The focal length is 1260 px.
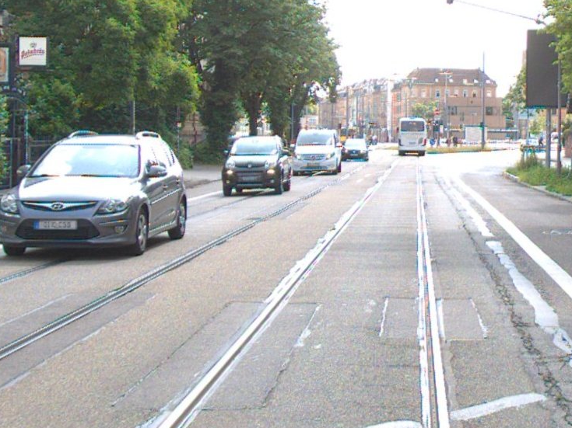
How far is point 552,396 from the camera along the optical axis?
735 centimetres

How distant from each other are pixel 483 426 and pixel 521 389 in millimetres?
946

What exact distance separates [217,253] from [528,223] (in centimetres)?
830

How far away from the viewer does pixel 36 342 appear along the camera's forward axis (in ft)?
31.5

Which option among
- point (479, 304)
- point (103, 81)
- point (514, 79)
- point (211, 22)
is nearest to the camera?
point (479, 304)

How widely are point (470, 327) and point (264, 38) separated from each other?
198ft

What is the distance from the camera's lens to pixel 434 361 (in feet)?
29.0

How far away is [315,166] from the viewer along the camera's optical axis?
53.8 m

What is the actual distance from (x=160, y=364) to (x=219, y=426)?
1.77m

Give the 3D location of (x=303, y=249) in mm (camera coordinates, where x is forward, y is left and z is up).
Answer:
(17485, -255, -468)

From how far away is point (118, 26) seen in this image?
4023 centimetres

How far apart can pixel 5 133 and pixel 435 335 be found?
78.1 feet

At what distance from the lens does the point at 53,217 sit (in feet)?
53.4

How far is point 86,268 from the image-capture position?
49.5 feet

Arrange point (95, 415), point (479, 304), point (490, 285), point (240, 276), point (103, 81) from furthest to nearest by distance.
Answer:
point (103, 81) → point (240, 276) → point (490, 285) → point (479, 304) → point (95, 415)

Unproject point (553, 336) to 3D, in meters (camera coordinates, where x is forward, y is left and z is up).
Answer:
(9.65, -2.07, -0.91)

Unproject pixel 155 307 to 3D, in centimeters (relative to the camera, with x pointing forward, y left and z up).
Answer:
(1143, 114, -78)

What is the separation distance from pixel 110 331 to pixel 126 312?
1.15 m

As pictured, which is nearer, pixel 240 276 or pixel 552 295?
pixel 552 295

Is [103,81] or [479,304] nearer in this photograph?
[479,304]

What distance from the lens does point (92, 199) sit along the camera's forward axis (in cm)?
1652

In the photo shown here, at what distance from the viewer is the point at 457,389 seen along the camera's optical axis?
7688 millimetres

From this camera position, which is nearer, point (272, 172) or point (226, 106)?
point (272, 172)
